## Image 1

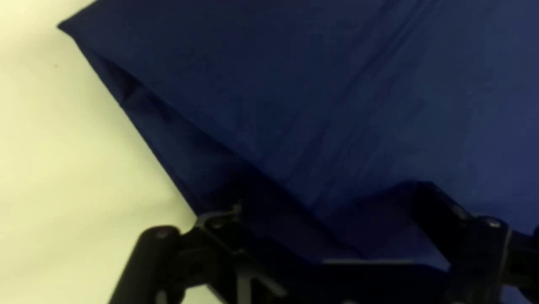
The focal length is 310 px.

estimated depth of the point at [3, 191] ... 0.150 m
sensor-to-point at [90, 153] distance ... 0.155 m
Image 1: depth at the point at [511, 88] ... 0.157 m
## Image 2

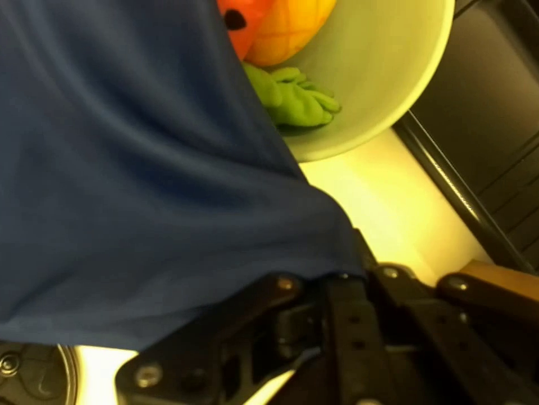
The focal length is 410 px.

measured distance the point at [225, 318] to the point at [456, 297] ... 0.064 m
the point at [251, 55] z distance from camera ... 0.217 m
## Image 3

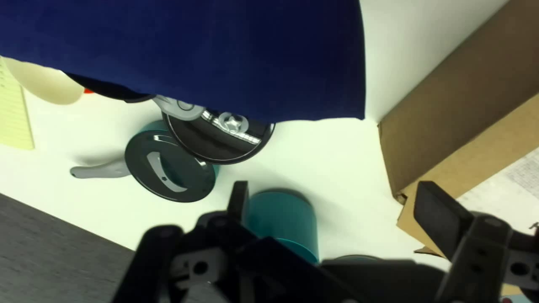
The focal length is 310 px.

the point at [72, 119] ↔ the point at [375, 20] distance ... 0.371 m
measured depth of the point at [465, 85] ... 0.223 m
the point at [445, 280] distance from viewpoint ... 0.078 m
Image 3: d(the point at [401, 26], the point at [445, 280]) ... 0.242 m
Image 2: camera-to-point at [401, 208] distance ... 0.288 m
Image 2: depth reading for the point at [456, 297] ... 0.115 m
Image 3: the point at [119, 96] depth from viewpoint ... 0.265 m
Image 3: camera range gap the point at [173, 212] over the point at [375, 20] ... 0.217 m
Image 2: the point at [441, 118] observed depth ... 0.284 m
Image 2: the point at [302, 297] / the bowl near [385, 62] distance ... 0.156 m
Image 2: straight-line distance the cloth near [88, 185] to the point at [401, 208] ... 0.213 m
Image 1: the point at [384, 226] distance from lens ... 0.157 m
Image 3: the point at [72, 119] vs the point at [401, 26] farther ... the point at [72, 119]
